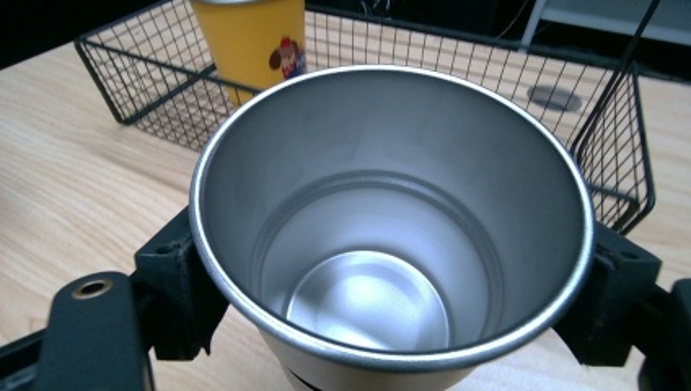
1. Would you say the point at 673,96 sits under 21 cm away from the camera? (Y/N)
N
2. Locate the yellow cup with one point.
248,41
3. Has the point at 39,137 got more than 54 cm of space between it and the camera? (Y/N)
N
